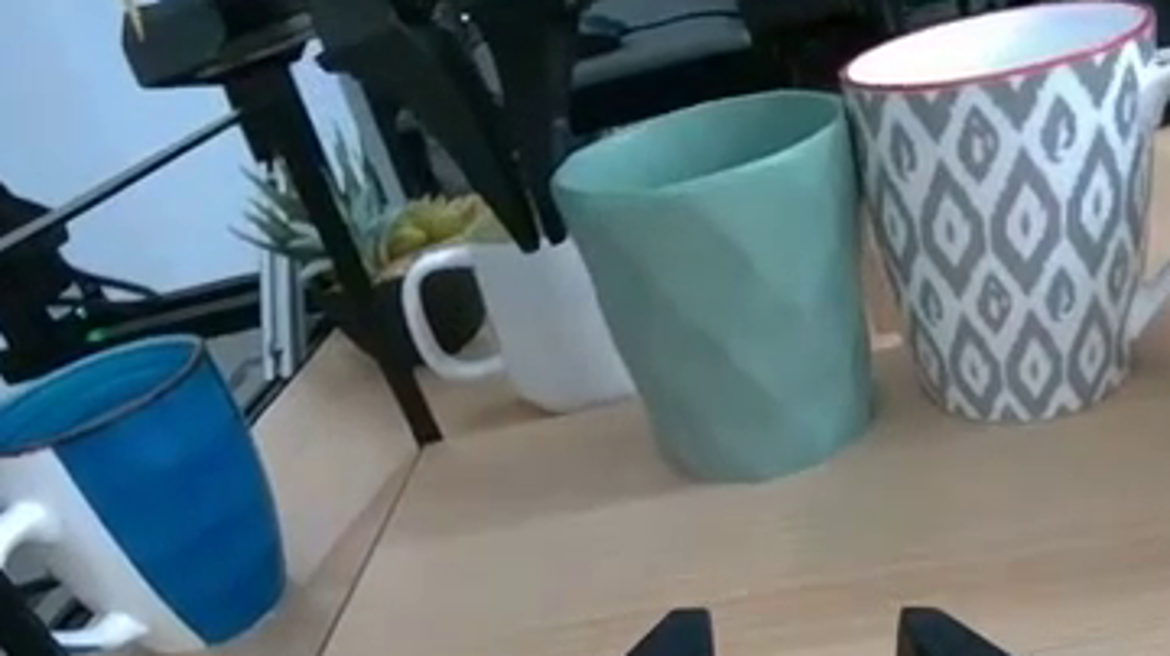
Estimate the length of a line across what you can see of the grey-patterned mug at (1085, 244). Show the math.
True size ≈ 11.5 cm
Opposite edges: (1033, 9), (1117, 382)
Size in the image = √((1117 − 1033)² + (382 − 9)²) = 382 px
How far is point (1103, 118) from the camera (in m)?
0.265
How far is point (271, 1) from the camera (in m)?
0.299
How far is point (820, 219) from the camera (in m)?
0.290
